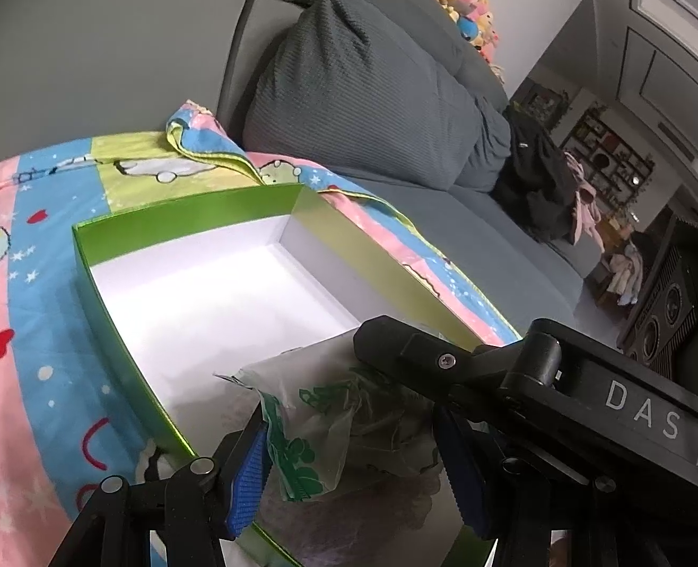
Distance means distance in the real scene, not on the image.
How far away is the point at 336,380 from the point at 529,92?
185.87 inches

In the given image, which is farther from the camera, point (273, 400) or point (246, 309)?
point (246, 309)

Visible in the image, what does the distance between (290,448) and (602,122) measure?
4.879 metres

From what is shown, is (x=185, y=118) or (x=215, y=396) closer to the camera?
(x=215, y=396)

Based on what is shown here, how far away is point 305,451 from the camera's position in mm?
101

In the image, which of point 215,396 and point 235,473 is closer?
point 235,473

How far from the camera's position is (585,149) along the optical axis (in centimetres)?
321.4

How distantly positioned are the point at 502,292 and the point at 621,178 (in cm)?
430.9

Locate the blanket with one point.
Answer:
(17, 380)

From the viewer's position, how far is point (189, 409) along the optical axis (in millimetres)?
170

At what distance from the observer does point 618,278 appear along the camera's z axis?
240.0 centimetres

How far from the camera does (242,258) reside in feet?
0.925

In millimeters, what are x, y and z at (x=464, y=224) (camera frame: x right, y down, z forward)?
(267, -142, 724)

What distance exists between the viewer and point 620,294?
2429 millimetres

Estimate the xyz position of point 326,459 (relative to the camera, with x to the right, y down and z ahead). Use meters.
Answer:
(-0.008, 0.060, 0.100)

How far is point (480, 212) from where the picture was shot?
0.947 metres

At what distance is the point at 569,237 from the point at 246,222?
1.286m

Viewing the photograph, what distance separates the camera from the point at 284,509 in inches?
5.58
